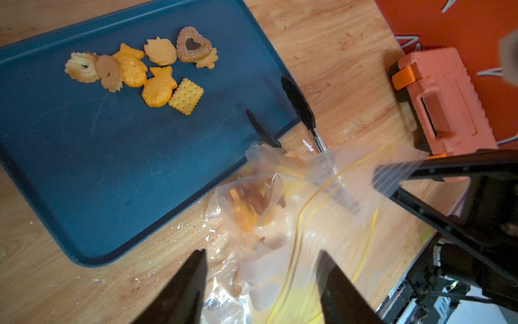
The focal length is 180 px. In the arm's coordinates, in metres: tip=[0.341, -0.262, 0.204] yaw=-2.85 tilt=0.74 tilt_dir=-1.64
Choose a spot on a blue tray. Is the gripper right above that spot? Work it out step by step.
Blue tray: at (84, 156)
Spot straight below the gripper: (223, 221)
Gap right in the image ≈ -0.174 m
Gap up in the image ≈ 0.077 m
Image right, in the arm's axes = (cos(yaw), sin(yaw)) = (cos(-2.85), sin(-2.85)) = (-0.958, -0.287)
Image up, in the arm's axes = (-sin(yaw), cos(yaw)) = (0.287, -0.958)
Move = gap right * image right + gap up * image up = -0.174 * (-0.958, -0.287) + 0.077 * (0.287, -0.958) = (0.189, -0.024) m
Goal = tip + move = (0.341, -0.262) + (0.189, -0.024) = (0.530, -0.286) m
Distance to move = sqrt(0.189^2 + (-0.024)^2) = 0.191 m
Lined up (within 0.02 m)? 0.191 >= 0.02, so no
